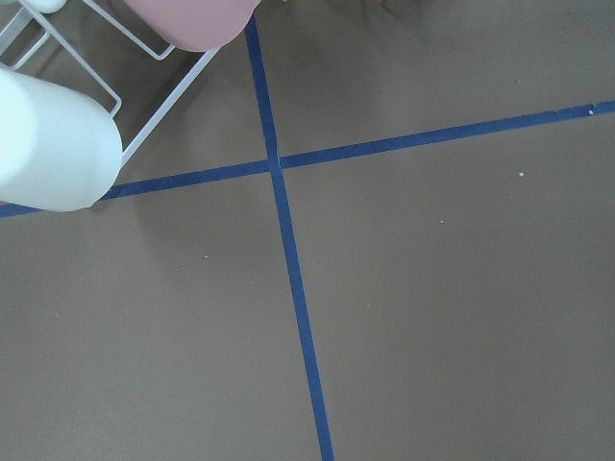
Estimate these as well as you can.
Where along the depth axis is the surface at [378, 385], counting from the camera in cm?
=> 36.6 centimeters
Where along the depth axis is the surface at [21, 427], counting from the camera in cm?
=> 35.4 centimeters
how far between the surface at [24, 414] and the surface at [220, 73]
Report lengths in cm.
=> 31.3 centimeters
